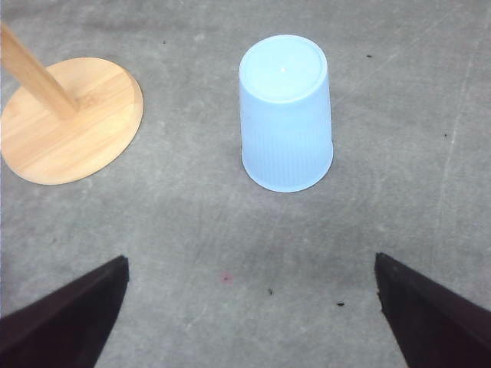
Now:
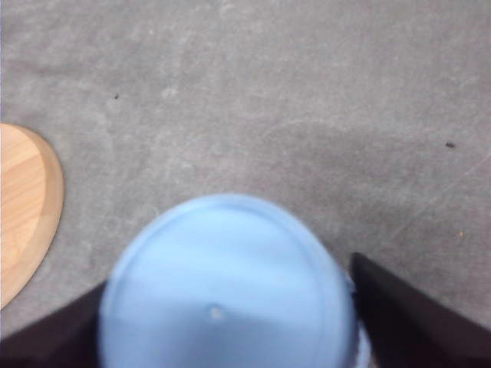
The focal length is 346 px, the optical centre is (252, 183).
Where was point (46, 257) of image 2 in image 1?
[136, 131]
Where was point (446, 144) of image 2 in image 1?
[367, 56]
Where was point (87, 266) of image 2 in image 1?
[163, 133]
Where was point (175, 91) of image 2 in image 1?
[203, 37]
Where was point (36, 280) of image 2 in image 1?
[132, 143]
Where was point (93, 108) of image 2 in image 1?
[150, 49]
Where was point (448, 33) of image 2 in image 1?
out of view
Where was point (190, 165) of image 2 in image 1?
[219, 77]
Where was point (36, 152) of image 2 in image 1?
[121, 71]
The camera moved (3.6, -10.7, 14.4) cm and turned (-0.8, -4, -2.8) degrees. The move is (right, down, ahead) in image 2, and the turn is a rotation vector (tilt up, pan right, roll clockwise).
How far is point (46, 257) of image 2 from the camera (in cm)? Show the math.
Same point in image 1: (136, 131)
Lens distortion: small
Without the rotation = (136, 131) rotated by (0.8, 4, 2.8) degrees = (165, 122)
Disparity in y = 122 - 257 = -135 px
Pixels from centre = 122 - 183 = -61 px
Depth = (focal length * move down - pixels from centre * move ahead) / disparity = (346 * (-10.7) - (-61) * 14.4) / (-135) = (-3702.2 - (-878.4)) / (-135) = -2823.8 / (-135) = 20.9 cm
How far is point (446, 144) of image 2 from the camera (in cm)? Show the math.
Same point in image 1: (367, 56)
Lens distortion: small
Without the rotation = (367, 56) rotated by (0.8, 4, 2.8) degrees = (402, 54)
Disparity in y = 54 - 144 = -90 px
Pixels from centre = 54 - 183 = -129 px
Depth = (focal length * move down - pixels from centre * move ahead) / disparity = (346 * (-10.7) - (-129) * 14.4) / (-90) = (-3702.2 - (-1857.6)) / (-90) = -1844.6 / (-90) = 20.5 cm
